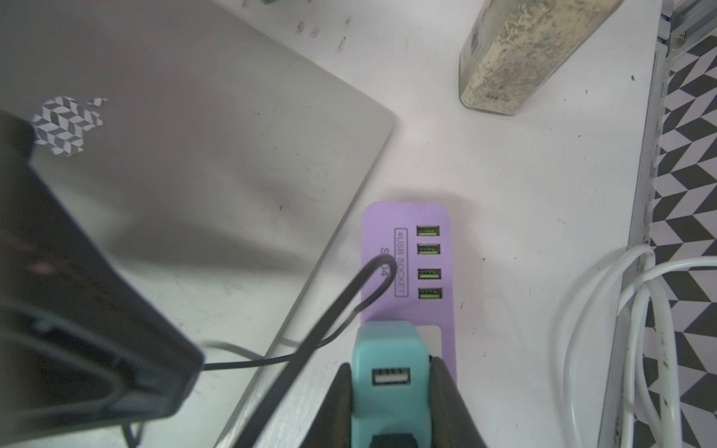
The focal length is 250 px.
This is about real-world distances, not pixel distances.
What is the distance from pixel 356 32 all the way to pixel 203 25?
110 millimetres

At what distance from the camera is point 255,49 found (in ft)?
0.588

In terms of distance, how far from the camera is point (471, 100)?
19.3 cm

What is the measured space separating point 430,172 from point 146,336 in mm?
176

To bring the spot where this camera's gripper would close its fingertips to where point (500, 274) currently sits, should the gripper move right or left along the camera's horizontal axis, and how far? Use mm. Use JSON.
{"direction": "right", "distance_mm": 88}

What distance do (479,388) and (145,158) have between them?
0.250 meters

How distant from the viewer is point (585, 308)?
188 millimetres

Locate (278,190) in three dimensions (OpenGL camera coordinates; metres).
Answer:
(-0.060, 0.024, -0.159)

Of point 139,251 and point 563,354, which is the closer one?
point 139,251

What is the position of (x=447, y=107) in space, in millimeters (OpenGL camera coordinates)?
(61, 94, -204)

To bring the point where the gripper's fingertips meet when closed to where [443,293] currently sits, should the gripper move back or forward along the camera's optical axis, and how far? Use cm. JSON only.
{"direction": "forward", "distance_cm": 3.7}

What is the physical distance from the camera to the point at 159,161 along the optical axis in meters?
0.151

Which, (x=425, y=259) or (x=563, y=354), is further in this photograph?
(x=563, y=354)

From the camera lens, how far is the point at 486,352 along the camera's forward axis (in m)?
0.172

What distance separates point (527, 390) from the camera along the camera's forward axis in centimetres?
17.2

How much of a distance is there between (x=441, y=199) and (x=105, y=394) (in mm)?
183

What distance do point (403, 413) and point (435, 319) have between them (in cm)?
5.7

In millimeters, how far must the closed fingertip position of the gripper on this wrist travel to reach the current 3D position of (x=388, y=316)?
34

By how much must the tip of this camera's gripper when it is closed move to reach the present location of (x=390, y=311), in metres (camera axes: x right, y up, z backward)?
(0.004, 0.013, -0.032)

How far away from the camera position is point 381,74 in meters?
0.200

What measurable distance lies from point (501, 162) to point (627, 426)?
197mm

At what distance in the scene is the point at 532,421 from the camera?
0.168m

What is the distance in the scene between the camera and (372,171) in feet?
0.601

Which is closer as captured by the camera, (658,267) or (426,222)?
(426,222)

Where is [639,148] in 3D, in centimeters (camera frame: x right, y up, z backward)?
(24.5, 7.2, -23.1)
